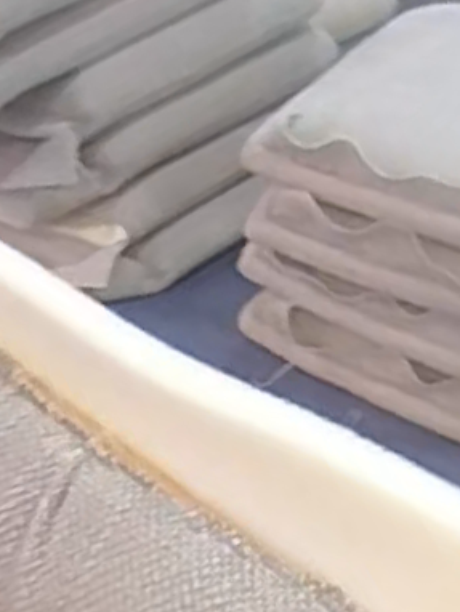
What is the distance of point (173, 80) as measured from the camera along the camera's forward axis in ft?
3.41

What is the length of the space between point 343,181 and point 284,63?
0.39 metres

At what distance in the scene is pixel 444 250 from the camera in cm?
77.1

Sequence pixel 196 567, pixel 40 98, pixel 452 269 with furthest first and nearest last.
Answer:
pixel 40 98
pixel 452 269
pixel 196 567

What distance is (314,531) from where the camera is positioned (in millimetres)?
194

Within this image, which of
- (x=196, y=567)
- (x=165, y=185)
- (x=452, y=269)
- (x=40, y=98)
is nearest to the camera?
(x=196, y=567)

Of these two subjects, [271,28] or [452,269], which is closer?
[452,269]

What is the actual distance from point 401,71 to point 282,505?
770 millimetres

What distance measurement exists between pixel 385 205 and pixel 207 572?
60.6cm

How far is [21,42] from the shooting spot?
87.6cm

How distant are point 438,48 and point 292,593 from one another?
2.731ft

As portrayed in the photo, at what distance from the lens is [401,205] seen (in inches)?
30.12

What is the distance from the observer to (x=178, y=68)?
40.93 inches

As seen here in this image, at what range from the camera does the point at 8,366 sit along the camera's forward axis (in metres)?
0.24

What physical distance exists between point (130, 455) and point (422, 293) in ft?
2.00

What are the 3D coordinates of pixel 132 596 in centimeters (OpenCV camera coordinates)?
(-1.9, 5.6, 19.9)

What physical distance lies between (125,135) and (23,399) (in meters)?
0.79

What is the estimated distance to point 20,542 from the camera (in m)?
0.21

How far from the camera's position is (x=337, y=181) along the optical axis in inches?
31.22

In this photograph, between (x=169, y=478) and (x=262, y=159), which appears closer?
(x=169, y=478)

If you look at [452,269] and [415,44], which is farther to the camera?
[415,44]

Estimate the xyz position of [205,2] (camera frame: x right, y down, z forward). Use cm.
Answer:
(-2.5, -31.0, 104.9)

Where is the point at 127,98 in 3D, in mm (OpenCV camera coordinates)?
(-100, -201, 994)
